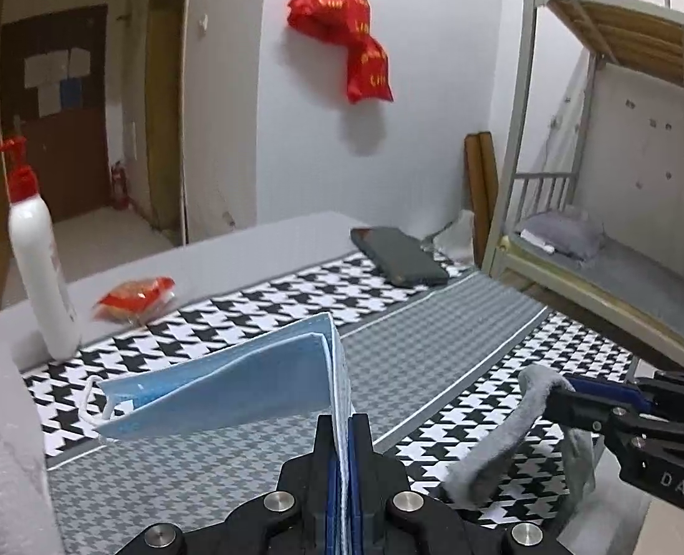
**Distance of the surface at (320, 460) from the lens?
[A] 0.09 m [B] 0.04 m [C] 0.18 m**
A

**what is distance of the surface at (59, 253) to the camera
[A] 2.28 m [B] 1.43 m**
A

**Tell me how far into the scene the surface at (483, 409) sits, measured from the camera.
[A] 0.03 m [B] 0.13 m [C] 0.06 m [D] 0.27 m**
D

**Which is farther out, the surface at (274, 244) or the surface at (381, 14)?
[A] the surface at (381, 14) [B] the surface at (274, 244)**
A

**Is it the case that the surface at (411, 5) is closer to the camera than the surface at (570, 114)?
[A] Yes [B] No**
A

